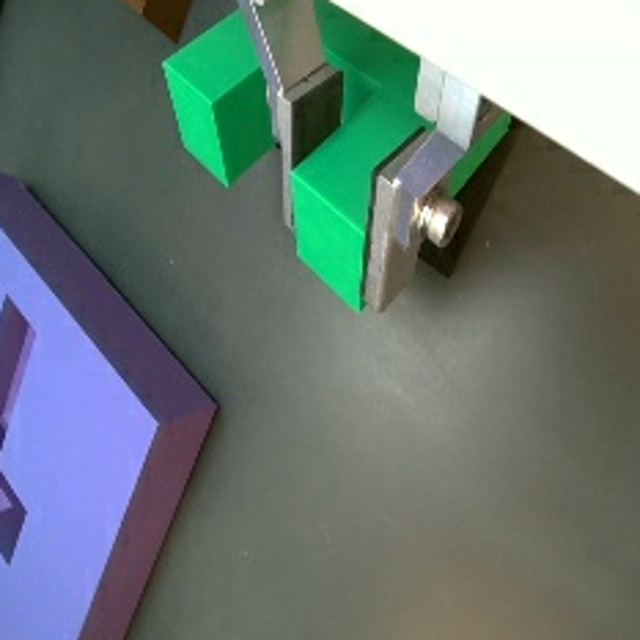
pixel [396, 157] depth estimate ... 118 millimeters
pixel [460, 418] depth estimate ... 211 millimeters
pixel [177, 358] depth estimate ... 280 millimeters
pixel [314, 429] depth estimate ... 242 millimeters
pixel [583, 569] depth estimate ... 190 millimeters
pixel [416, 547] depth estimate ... 219 millimeters
